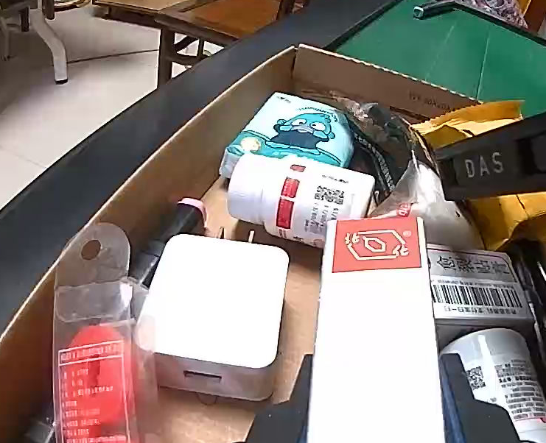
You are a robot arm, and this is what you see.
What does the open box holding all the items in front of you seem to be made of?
It seems to be made of cardboard.
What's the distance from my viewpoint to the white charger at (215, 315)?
13.7 cm
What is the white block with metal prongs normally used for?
Charging electronic devices
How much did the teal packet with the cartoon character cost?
I can't tell its price from the photo.
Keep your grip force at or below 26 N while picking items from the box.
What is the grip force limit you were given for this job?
26 N
